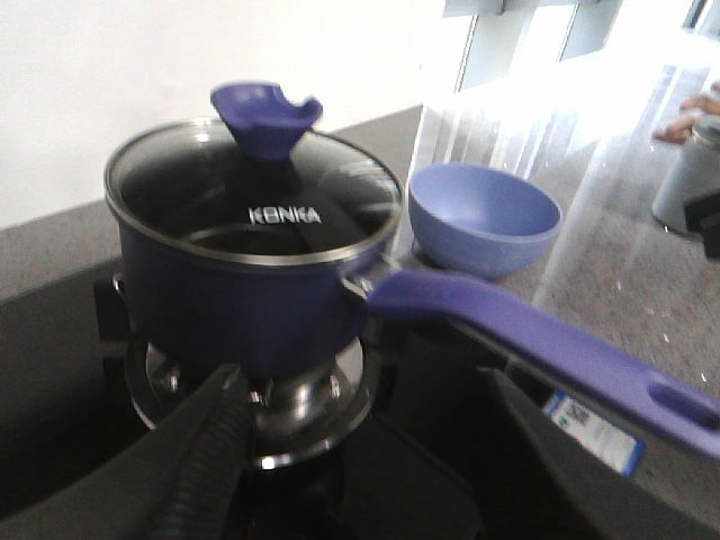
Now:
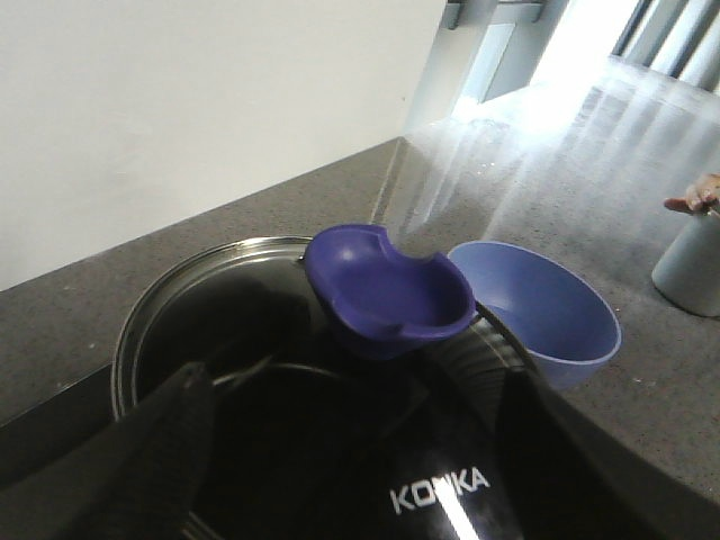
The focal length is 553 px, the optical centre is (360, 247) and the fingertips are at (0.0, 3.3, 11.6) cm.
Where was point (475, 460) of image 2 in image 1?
[313, 205]
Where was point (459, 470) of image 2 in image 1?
[299, 206]
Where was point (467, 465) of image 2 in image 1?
[306, 205]
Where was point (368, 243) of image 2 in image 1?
[264, 93]
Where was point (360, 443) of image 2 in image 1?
[239, 191]
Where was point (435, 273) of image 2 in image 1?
[306, 108]
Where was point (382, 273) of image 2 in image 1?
[271, 111]
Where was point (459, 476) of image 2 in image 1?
[298, 209]
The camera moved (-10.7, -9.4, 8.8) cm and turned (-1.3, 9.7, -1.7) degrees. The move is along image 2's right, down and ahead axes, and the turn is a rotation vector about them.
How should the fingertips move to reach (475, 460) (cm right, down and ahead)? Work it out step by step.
In image 1: (313, 205)
Lens distortion: small
Corrected for the turn = (313, 205) rotated by (1.3, -9.7, 1.7) degrees = (218, 188)
Disparity in y = 188 - 460 = -272 px
Pixels from centre = 188 - 247 = -59 px
Depth = (focal length * move down - pixels from centre * move ahead) / disparity = (553 * (-9.4) - (-59) * 8.8) / (-272) = (-5198.2 - (-519.2)) / (-272) = -4679 / (-272) = 17.2 cm
Right of the camera = (x - centre x) * depth / focal length = (475 - 360) * 17.2 / 553 = 3.6 cm
Down from the camera = (y - centre y) * depth / focal length = (460 - 247) * 17.2 / 553 = 6.6 cm
Offset = (right, down, depth) - fingertips = (3.6, 6.6, 17.2) - (0.0, 3.3, 11.6) = (3.6, 3.3, 5.6) cm
Between the fingers? no
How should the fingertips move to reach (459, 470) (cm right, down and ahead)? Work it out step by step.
In image 1: (299, 206)
Lens distortion: small
Corrected for the turn = (299, 206) rotated by (1.3, -9.7, 1.7) degrees = (203, 188)
Disparity in y = 188 - 470 = -282 px
Pixels from centre = 188 - 247 = -59 px
Depth = (focal length * move down - pixels from centre * move ahead) / disparity = (553 * (-9.4) - (-59) * 8.8) / (-282) = (-5198.2 - (-519.2)) / (-282) = -4679 / (-282) = 16.6 cm
Right of the camera = (x - centre x) * depth / focal length = (459 - 360) * 16.6 / 553 = 3.0 cm
Down from the camera = (y - centre y) * depth / focal length = (470 - 247) * 16.6 / 553 = 6.7 cm
Offset = (right, down, depth) - fingertips = (3.0, 6.7, 16.6) - (0.0, 3.3, 11.6) = (3.0, 3.4, 5.0) cm
Between the fingers? no
